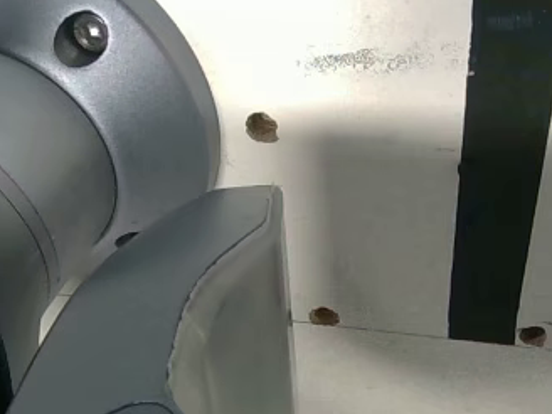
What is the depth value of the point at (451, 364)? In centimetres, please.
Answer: Depth: 21.3 cm.
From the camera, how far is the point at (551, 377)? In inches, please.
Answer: It's about 8.1 in away.
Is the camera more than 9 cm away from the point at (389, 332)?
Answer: Yes
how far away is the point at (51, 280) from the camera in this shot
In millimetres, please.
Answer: Roughly 146 mm from the viewpoint.
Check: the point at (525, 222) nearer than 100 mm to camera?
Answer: No
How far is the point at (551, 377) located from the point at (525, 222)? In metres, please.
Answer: The distance is about 0.062 m.
